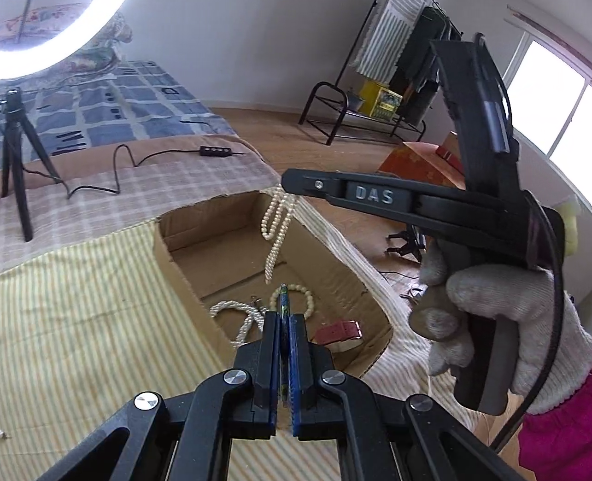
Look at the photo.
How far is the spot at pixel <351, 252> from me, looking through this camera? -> About 0.469 m
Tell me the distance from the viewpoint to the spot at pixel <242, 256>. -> About 0.366 m
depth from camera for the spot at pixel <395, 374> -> About 0.318 m
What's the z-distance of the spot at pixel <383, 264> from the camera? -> About 1.066 m
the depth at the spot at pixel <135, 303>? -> About 0.264 m
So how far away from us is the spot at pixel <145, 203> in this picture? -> About 0.382 m
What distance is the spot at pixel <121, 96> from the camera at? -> About 0.681 m
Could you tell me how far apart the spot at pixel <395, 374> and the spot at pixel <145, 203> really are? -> About 0.423 m
